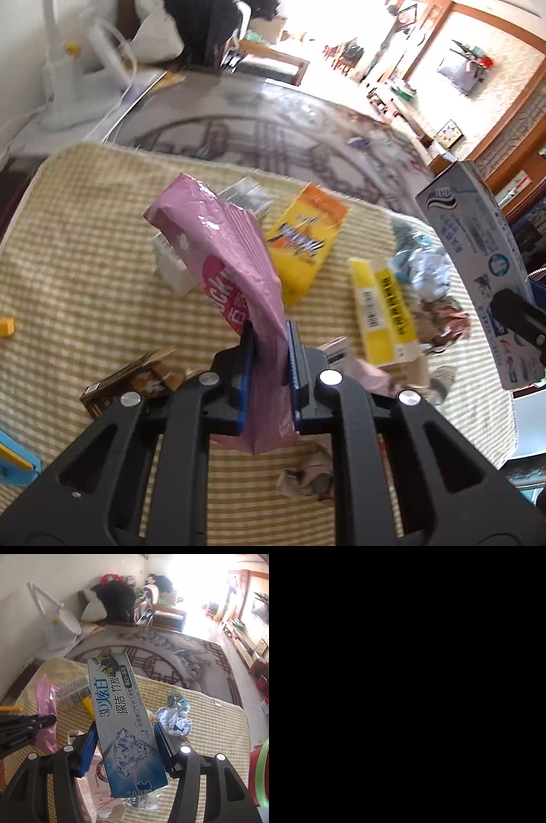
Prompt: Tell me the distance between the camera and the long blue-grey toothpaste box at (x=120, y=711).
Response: 0.104 m.

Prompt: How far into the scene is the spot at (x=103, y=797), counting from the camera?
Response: 0.131 m.

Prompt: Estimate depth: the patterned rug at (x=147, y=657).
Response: 0.436 m.

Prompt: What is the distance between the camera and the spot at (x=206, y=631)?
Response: 2.531 m.

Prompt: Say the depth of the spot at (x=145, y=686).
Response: 0.352 m.

